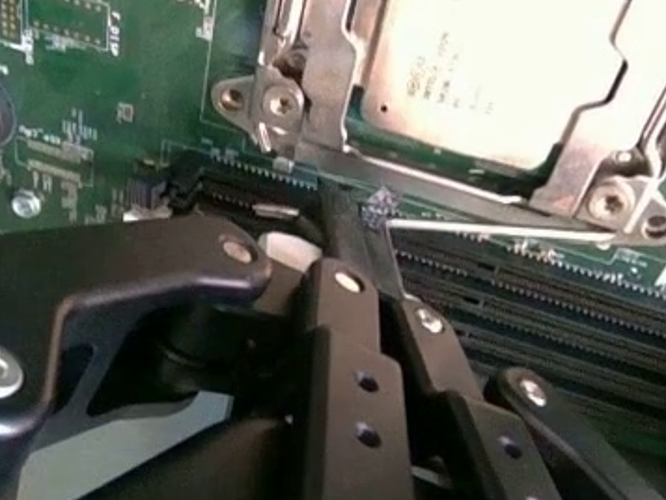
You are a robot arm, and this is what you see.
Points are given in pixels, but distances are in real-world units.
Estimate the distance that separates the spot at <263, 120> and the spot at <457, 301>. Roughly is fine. 6 cm
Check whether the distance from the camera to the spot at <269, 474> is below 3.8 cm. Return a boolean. false
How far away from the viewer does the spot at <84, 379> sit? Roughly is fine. 9 cm
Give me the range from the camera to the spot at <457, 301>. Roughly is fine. 18 cm
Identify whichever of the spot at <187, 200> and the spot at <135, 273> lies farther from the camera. the spot at <187, 200>
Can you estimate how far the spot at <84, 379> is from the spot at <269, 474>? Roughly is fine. 3 cm
